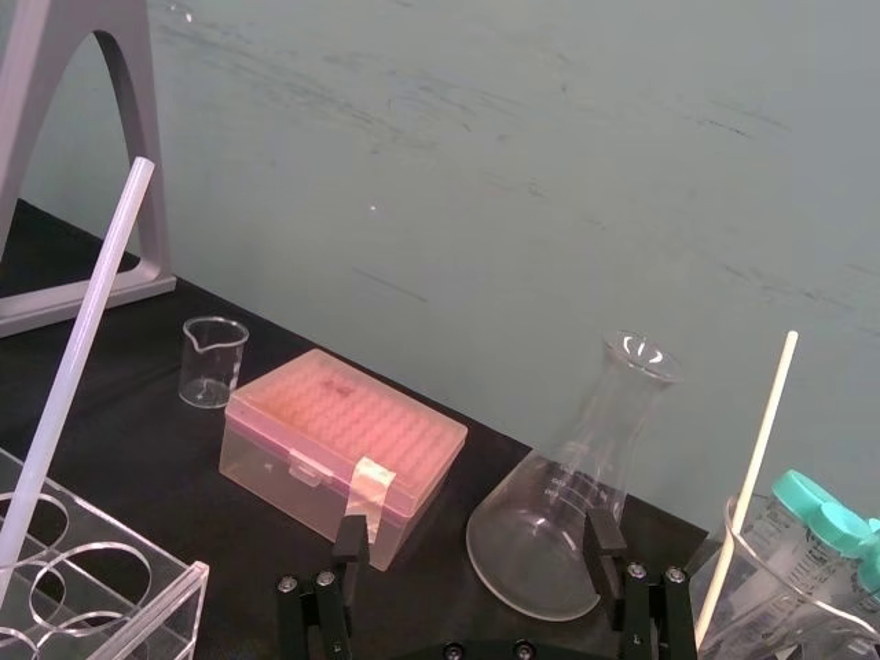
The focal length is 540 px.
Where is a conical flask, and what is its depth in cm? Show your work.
Pixel: (571, 516)
Edges: (516, 611), (613, 336)
Size in the image = √((613 - 516)² + (611 - 336)²) = 292 px
Physical size ≈ 15.4 cm
Depth = focal length × physical size / size in the image = 540 × 15.4 / 292 = 28.5 cm
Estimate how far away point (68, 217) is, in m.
0.861
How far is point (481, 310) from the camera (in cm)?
69.4
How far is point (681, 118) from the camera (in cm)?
55.3
